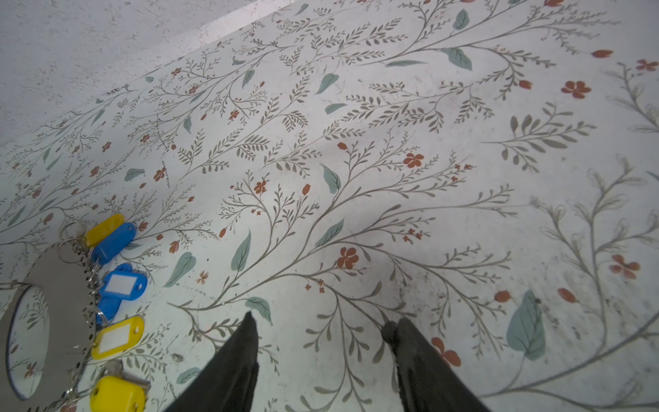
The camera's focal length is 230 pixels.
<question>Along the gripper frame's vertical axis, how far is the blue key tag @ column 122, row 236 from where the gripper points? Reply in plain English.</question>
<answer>The TCP, moving up or down in the gripper's frame to center on the blue key tag @ column 122, row 236, needs to go 4.9cm down.</answer>
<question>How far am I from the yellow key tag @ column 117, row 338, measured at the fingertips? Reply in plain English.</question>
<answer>The yellow key tag @ column 117, row 338 lies roughly 20.8cm from the fingertips.</answer>
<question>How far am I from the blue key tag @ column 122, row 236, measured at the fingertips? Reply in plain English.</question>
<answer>The blue key tag @ column 122, row 236 lies roughly 25.1cm from the fingertips.</answer>
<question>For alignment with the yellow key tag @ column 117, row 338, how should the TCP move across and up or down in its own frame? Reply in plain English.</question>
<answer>Aligning the claw with the yellow key tag @ column 117, row 338 in the gripper frame takes 17.4cm left and 9.6cm down.</answer>
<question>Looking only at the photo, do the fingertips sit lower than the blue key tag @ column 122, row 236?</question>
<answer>Yes.</answer>
